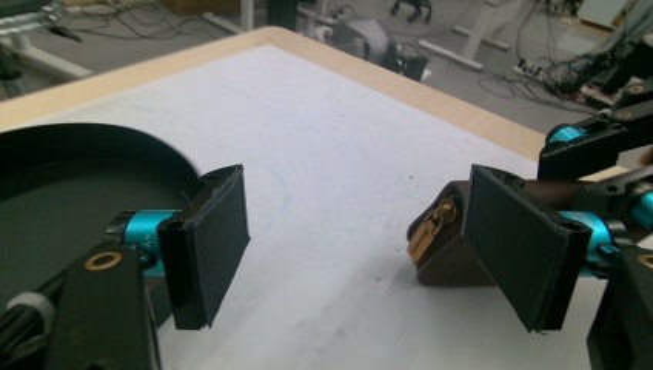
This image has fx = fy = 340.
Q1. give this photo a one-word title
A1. workbench

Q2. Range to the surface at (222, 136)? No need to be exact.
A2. 28 cm

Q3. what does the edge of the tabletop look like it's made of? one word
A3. wood

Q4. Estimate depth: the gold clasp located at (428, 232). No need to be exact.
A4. 18 cm

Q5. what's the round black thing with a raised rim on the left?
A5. looks like a pan

